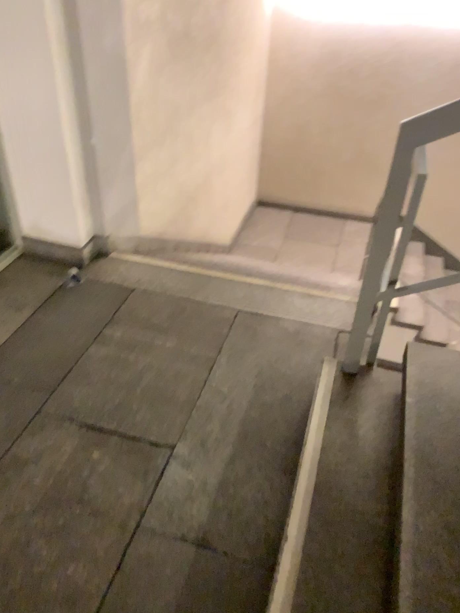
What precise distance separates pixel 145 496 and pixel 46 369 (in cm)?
76

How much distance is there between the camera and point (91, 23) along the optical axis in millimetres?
2373

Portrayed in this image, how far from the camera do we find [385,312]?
1.91 m

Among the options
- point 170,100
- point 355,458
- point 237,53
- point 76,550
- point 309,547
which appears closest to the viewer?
point 309,547

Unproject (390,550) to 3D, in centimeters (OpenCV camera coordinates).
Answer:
(44, 66, 143)

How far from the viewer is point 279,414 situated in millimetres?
2033

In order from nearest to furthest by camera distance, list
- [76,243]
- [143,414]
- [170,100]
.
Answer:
[143,414] < [76,243] < [170,100]

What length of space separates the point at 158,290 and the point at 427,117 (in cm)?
160

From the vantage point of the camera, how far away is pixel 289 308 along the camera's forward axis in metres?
2.55

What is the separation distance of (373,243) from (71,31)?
1664 millimetres

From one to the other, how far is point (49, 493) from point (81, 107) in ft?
5.82

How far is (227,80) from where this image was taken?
4720mm

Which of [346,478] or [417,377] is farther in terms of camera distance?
[417,377]

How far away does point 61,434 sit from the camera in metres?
1.92

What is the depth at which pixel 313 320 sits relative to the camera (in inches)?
98.1

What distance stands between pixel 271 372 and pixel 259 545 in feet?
2.53

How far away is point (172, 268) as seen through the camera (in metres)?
2.83

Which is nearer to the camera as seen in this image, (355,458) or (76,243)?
(355,458)

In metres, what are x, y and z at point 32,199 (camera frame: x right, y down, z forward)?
(-1.01, -0.55, 2.65)

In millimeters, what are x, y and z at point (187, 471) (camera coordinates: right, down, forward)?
(-146, 569, 1809)

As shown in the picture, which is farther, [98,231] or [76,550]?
[98,231]

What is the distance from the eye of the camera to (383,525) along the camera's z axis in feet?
4.90

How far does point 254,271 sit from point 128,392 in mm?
1124
